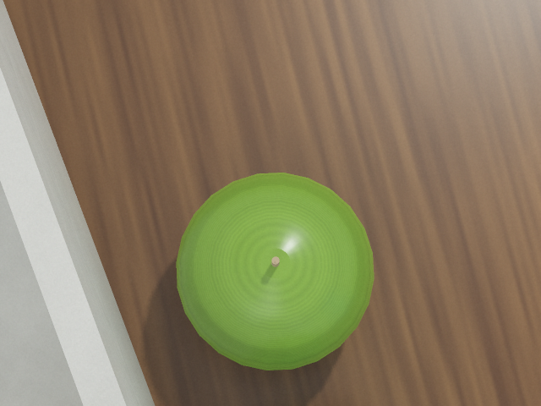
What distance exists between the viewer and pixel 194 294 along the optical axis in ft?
1.762

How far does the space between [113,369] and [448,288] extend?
16.5 cm

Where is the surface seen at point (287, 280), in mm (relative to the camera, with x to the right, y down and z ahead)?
(6, 26, 525)

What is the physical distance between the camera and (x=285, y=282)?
1.721 ft

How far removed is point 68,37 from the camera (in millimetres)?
600

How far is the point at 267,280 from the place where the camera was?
1.721 ft

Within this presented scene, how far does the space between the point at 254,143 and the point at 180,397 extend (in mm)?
98

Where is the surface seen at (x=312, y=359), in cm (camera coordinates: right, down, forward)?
(1.4, 5.4, 54.4)

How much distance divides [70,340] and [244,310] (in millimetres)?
79

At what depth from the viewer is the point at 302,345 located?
534 millimetres

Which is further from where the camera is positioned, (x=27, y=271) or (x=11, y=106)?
(x=27, y=271)

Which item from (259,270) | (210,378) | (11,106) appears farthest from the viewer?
(210,378)

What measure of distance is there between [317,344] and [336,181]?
8.0 cm

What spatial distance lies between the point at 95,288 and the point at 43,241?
48mm

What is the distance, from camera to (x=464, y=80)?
59.8cm

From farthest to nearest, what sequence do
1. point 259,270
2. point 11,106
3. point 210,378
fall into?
point 210,378 → point 259,270 → point 11,106

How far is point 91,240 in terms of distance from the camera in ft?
1.912

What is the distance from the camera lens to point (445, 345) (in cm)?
58.5

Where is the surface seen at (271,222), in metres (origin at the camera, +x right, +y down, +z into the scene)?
(0.000, 0.006, 0.529)

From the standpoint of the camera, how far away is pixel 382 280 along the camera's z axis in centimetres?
58.8

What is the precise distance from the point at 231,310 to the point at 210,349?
60mm

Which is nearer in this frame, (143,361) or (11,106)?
(11,106)
